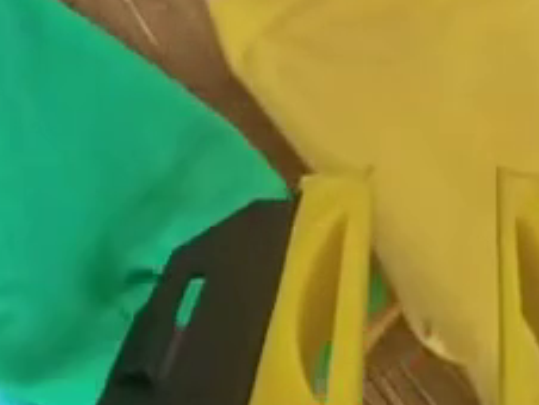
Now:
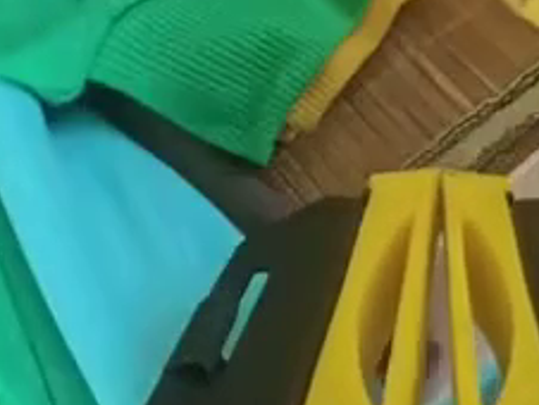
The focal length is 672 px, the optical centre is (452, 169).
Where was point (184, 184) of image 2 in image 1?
out of view
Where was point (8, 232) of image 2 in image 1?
out of view
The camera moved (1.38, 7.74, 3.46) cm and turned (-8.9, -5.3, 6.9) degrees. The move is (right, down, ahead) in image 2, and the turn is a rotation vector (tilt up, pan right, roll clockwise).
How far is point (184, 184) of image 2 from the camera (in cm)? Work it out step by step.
In image 1: out of view, so can't triangulate
Depth ≈ 17.6 cm
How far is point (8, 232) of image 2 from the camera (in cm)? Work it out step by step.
In image 1: out of view, so can't triangulate
Depth ≈ 14.4 cm
